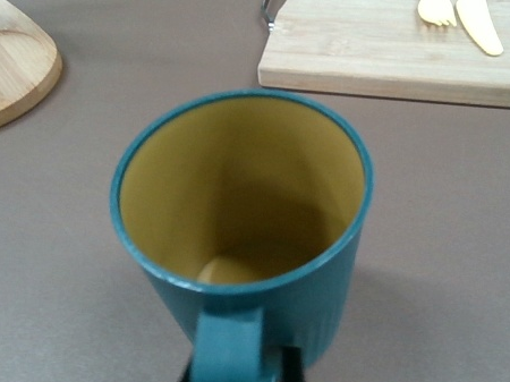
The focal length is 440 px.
Question: Grasp planning: width of the cup in millimetres?
Answer: 66

Question: Which is closer to the camera if you compare the cup and the loop handle?
Answer: loop handle

Question: how long the cup in real life
Measure in millimetres.
Answer: 112

